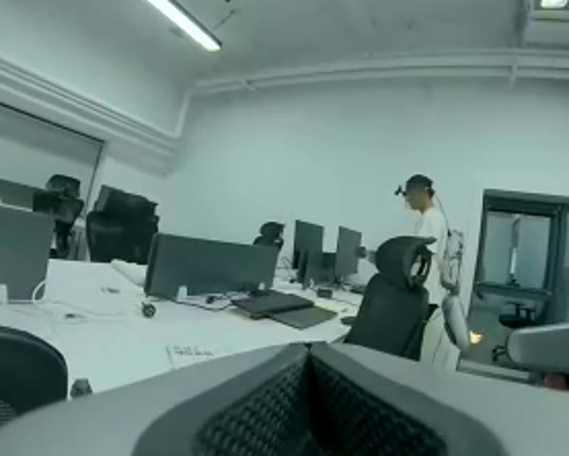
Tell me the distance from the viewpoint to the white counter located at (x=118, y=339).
0.72 m.
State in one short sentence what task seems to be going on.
Someone wearing a cap and a backpack-like pack is standing or walking by the desks in an office, but the exact task isn't clear.
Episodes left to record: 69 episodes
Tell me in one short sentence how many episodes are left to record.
There are 69 episodes left to record.
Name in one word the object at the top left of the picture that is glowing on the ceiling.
Light
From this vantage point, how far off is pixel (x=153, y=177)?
4.34 m.
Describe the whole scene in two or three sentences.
This is an office with white walls, white desks, dark monitors and black office chairs. A person in a dark cap and a white top stands on the right, near a dark-framed doorway or window. Grey parts, likely of the gripper, fill the bottom edge of the view.
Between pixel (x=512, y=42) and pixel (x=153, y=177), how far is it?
4.84 m.
